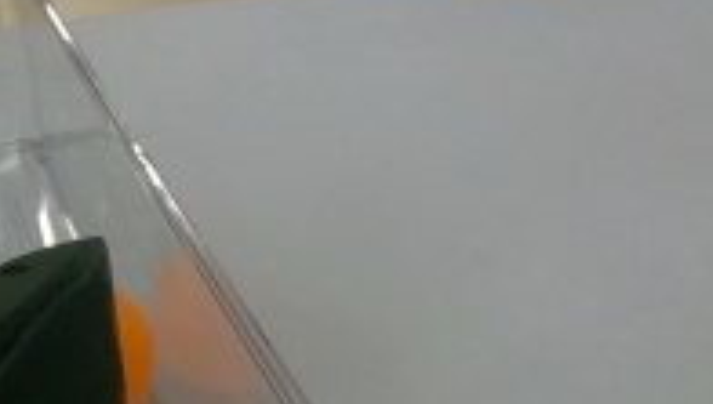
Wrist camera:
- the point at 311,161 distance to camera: 308 mm
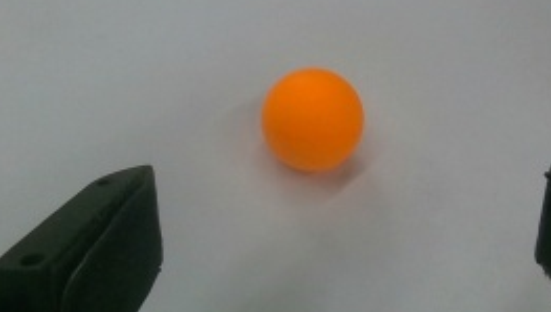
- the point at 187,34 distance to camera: 234 mm
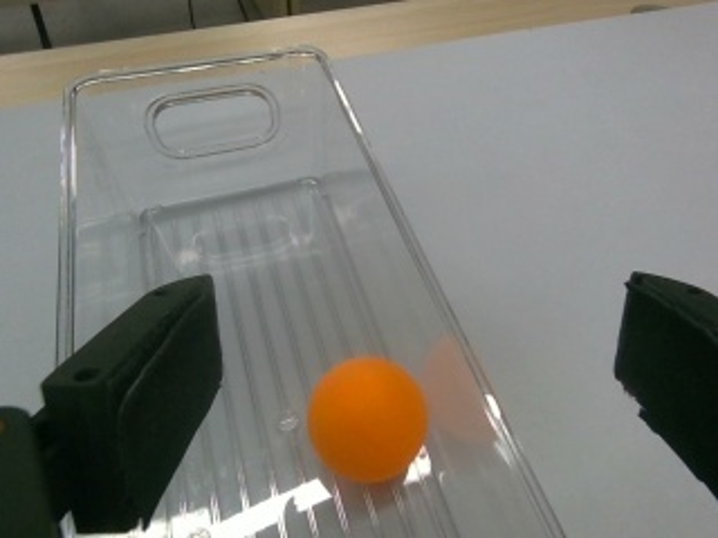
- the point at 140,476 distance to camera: 71 mm
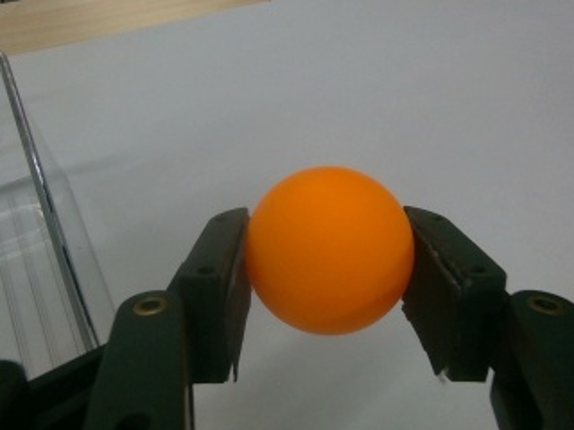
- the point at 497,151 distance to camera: 262 mm
